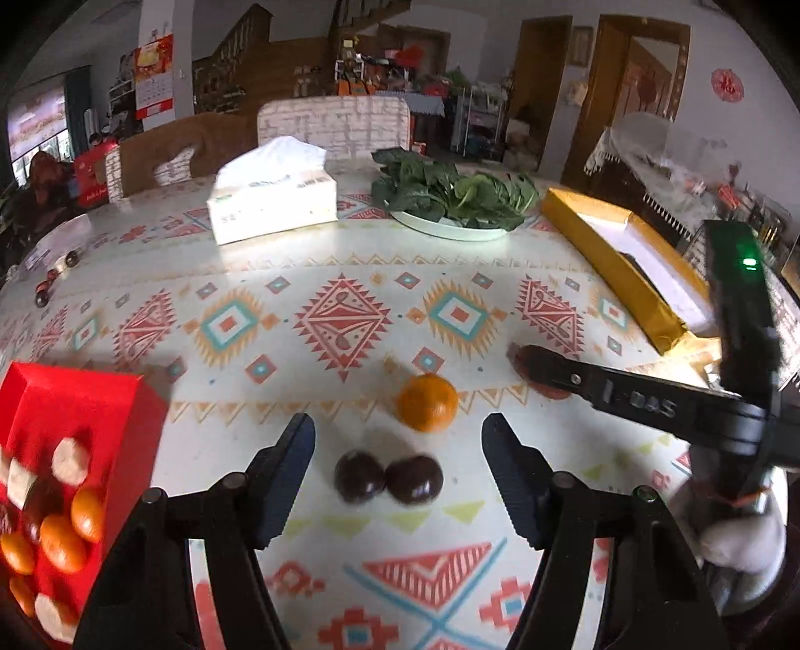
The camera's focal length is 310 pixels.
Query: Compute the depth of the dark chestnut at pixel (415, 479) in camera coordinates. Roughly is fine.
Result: roughly 5 inches
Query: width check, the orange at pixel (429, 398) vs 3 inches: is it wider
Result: no
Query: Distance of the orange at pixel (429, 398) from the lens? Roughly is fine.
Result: roughly 6 inches
